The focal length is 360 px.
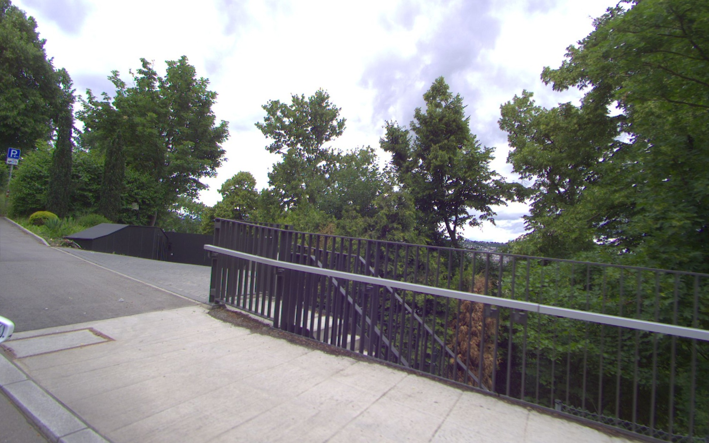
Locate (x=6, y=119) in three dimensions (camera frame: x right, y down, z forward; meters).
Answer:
(-23.89, -7.32, 24.86)

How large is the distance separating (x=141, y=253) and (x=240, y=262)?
31.2ft

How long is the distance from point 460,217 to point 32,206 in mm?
19359

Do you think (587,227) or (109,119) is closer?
(587,227)

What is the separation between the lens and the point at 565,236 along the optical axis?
14760mm

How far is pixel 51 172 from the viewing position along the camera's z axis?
42.8 feet

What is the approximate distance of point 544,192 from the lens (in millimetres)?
23473

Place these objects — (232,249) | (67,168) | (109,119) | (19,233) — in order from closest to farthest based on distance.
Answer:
(232,249) → (19,233) → (67,168) → (109,119)

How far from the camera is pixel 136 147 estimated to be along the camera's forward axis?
67.3 feet

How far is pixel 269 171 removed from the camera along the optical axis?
2937 cm

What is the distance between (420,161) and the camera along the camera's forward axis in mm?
22649

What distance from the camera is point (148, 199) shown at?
1672cm

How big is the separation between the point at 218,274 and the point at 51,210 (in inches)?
459

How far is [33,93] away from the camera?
26678mm

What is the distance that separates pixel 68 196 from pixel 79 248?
444cm

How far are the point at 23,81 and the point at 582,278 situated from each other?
3623 centimetres

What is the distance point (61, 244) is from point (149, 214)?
6762 mm

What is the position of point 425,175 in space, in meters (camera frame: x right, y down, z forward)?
(4.56, -3.52, 24.00)

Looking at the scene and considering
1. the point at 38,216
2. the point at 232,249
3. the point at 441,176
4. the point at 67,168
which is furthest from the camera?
the point at 441,176

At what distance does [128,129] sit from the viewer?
17.3 meters

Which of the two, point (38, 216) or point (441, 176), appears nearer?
point (38, 216)

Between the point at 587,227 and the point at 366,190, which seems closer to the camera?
the point at 587,227

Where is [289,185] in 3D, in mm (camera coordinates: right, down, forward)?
(-4687, -3135, 25612)
